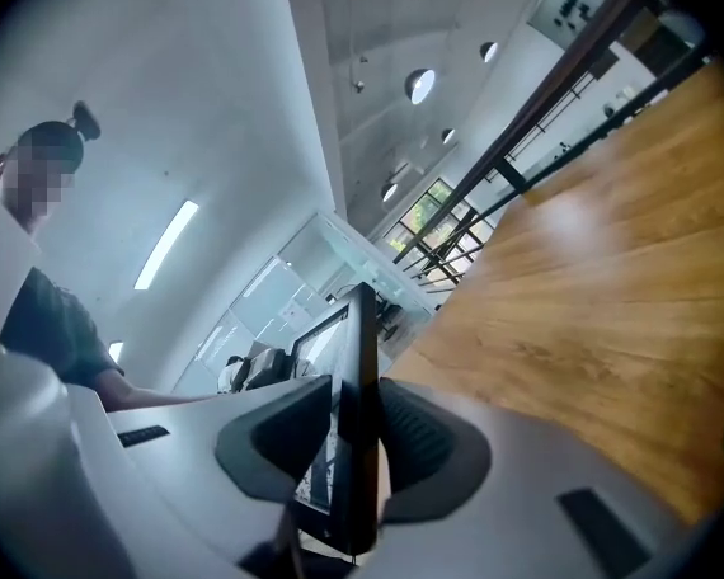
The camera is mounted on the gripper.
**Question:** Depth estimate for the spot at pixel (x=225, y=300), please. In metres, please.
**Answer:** 2.463 m.

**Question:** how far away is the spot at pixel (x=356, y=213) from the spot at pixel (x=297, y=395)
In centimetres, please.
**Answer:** 491.2 cm.

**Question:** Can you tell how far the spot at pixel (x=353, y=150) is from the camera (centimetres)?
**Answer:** 361.0 cm.

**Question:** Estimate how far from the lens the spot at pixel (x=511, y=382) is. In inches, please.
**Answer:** 8.2 in.

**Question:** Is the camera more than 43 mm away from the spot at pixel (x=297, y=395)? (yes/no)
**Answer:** Yes.

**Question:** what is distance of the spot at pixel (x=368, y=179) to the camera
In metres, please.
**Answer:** 4.603 m.

